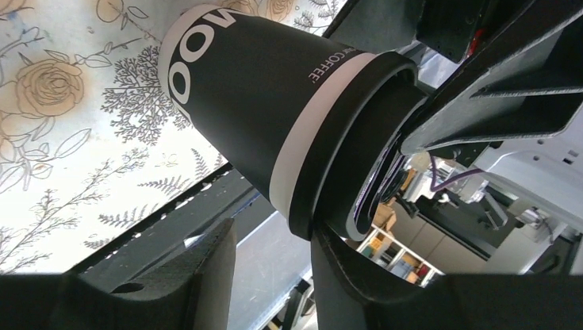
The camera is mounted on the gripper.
**Question:** Report the point-to-point distance between the surface at column 273, row 303 and the surface at column 200, row 232.
**Answer:** 17.7 inches

**Question:** distance the surface at column 561, row 93 and the surface at column 251, row 270
**Answer:** 15.7 inches

**Question:** depth of the surface at column 561, row 93
**Answer:** 6.1 inches

**Question:** Say whether the surface at column 550, row 86 sits closer to the lens than the surface at column 516, row 191 does.
**Answer:** Yes

**Question:** Which is at a greater distance from the camera, the surface at column 251, row 270 or the surface at column 273, row 303?
**Answer:** The surface at column 273, row 303

**Question:** Guess how far the surface at column 200, row 232 is from the lens.
**Answer:** 11.7 inches

**Question:** Say the depth of the surface at column 518, row 18.
**Answer:** 5.2 inches

**Question:** Length of the straight line joining the surface at column 550, row 86 and the surface at column 518, row 18?
**Answer:** 1.4 inches

